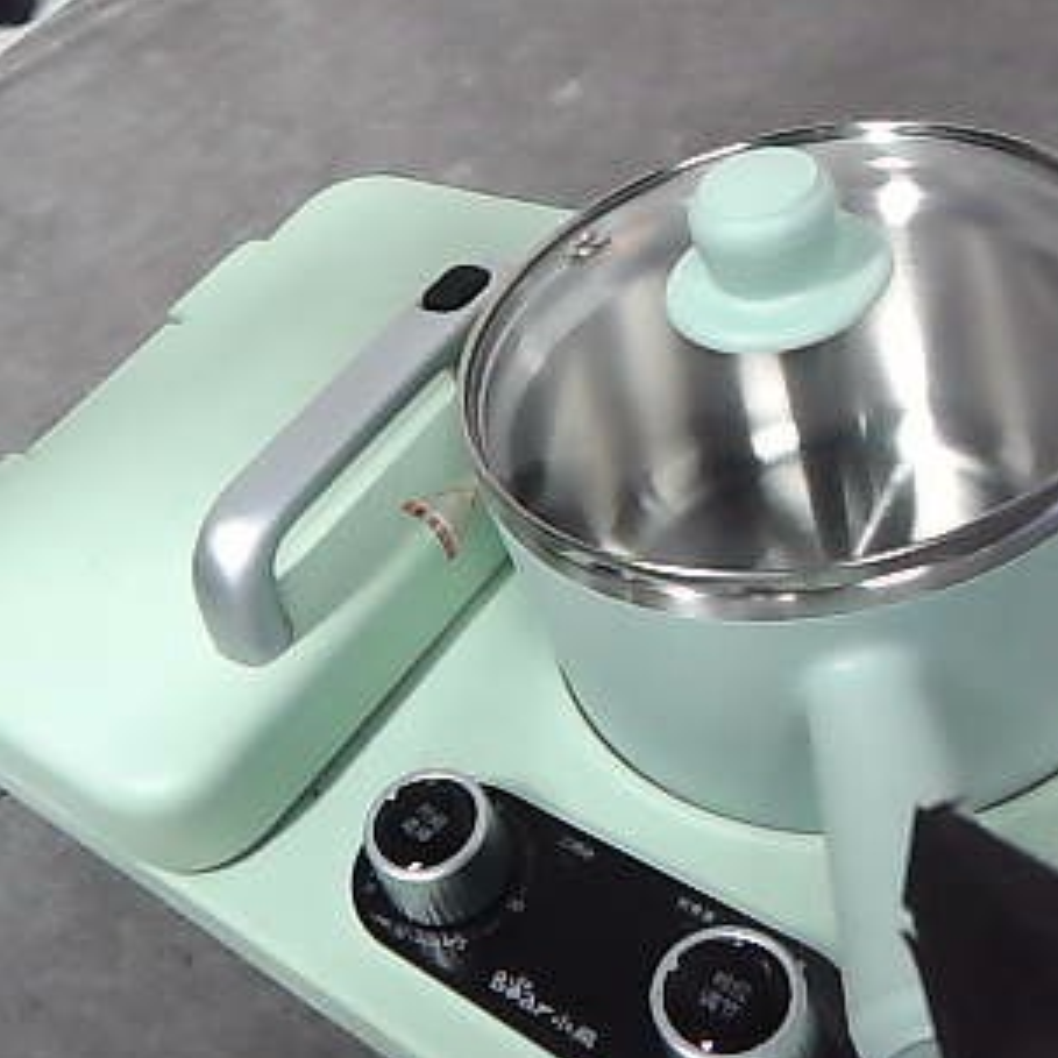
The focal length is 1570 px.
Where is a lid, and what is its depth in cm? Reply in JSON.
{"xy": [825, 368], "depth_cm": 34.4}
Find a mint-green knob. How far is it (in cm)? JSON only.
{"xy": [776, 274], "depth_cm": 33.3}
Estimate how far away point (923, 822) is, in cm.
12.5
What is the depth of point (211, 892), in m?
0.418
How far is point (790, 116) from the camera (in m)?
0.679
